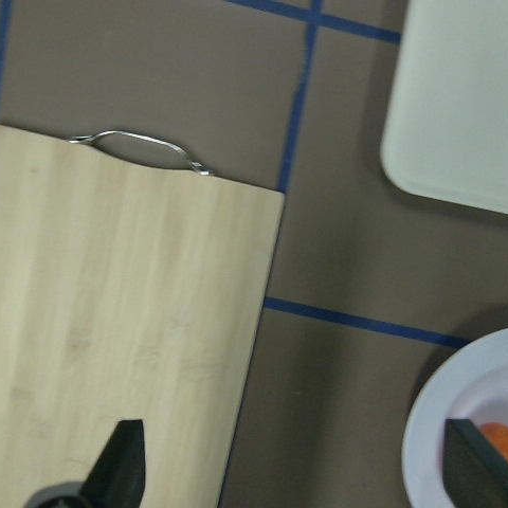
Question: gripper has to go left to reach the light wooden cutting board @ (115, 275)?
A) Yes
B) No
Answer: A)

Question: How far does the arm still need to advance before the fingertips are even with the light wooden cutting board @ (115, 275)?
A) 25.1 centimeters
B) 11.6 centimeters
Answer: A)

